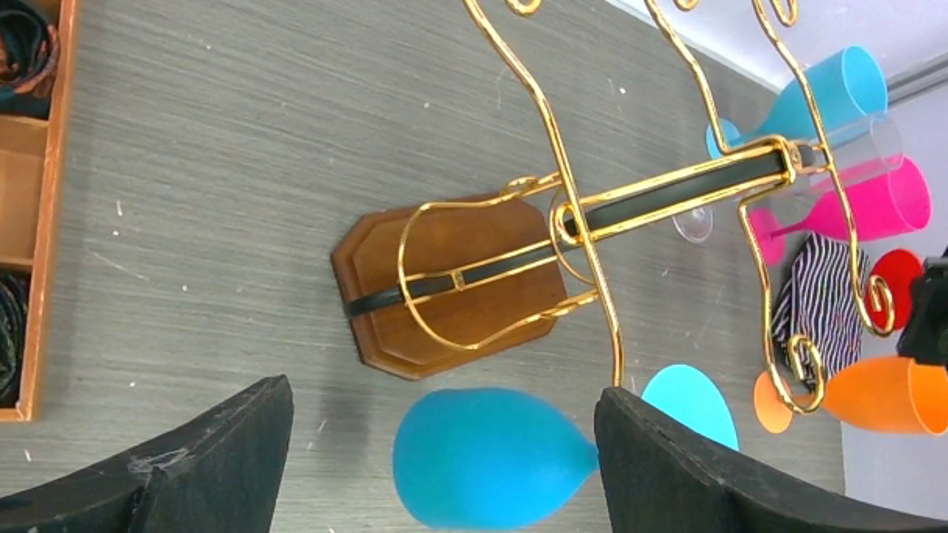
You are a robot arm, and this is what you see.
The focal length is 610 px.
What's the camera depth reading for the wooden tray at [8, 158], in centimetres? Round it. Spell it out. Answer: thirty-eight centimetres
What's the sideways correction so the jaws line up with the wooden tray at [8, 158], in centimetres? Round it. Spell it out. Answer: twenty-seven centimetres left
